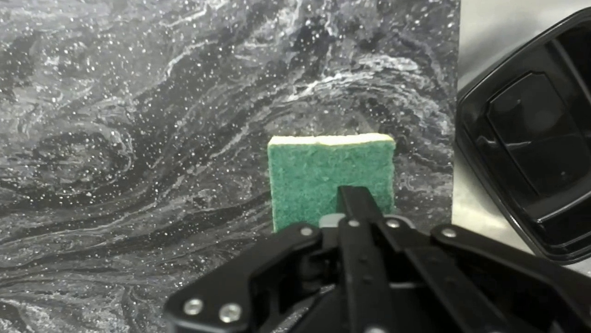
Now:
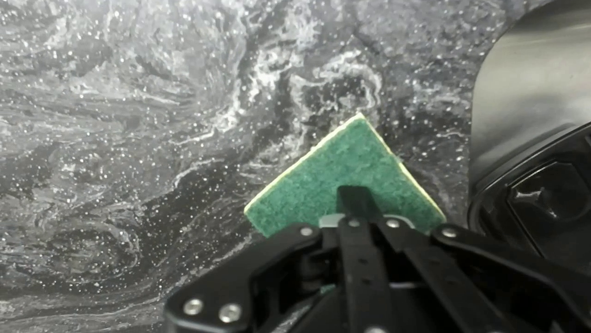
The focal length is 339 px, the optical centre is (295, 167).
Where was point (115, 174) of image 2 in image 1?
[103, 65]
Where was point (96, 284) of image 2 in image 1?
[88, 194]
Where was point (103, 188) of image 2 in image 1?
[91, 83]
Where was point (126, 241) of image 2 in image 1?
[119, 142]
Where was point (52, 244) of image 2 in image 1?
[38, 152]
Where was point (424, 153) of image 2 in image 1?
[416, 20]
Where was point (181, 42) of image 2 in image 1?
out of view
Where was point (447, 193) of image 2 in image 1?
[439, 62]
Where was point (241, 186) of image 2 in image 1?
[237, 70]
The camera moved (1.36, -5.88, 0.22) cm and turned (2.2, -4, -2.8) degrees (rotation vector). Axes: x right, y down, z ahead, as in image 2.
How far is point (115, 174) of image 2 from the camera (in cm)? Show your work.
In image 1: (103, 65)
Lens distortion: small
Without the rotation = (103, 65) rotated by (-2.2, 4, 2.8) degrees = (140, 74)
Disparity in y = 74 − 174 = -100 px
Pixels from centre = 74 − 167 = -93 px
Depth = (focal length × move down − pixels from centre × move ahead) / disparity = (339 × (-5.88) − (-93) × 0.22) / (-100) = (-1993.32 − (-20.46)) / (-100) = -1972.86 / (-100) = 19.7 cm
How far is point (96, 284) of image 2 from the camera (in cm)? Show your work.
In image 1: (88, 194)
Lens distortion: small
Without the rotation = (88, 194) rotated by (-2.2, 4, 2.8) degrees = (117, 197)
Disparity in y = 197 − 284 = -87 px
Pixels from centre = 197 − 167 = 30 px
Depth = (focal length × move down − pixels from centre × move ahead) / disparity = (339 × (-5.88) − 30 × 0.22) / (-87) = (-1993.32 − 6.6) / (-87) = -1999.92 / (-87) = 23.0 cm
